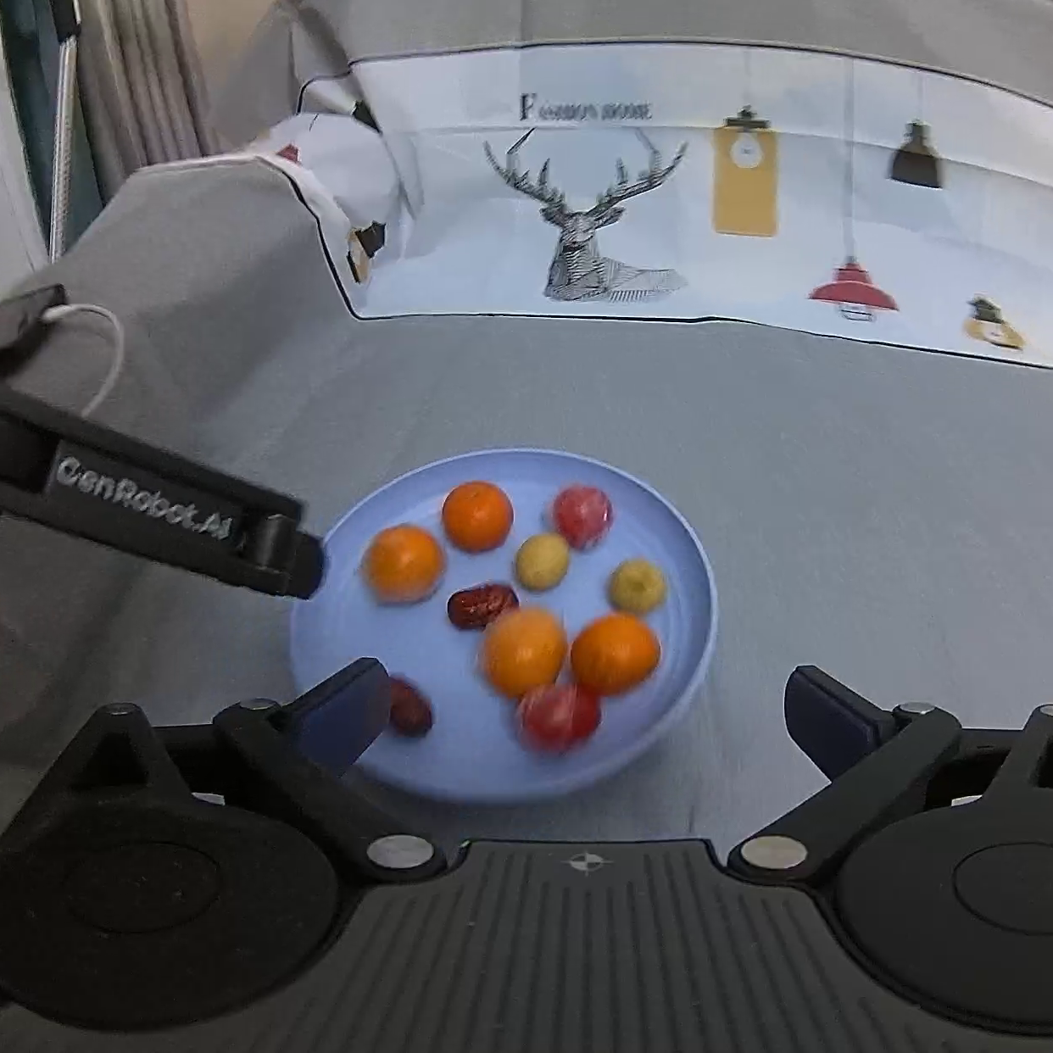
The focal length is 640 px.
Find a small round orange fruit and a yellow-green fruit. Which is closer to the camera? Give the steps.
Small round orange fruit: pixel (615, 653), depth ≈ 25.4 cm
Yellow-green fruit: pixel (544, 557), depth ≈ 30.4 cm
Comparison: 25.4 < 30.4
Closer: small round orange fruit
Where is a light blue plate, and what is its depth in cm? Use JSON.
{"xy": [474, 756], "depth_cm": 24.8}
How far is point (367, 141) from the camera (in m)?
0.501
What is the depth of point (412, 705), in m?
0.252
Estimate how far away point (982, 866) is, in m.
0.048
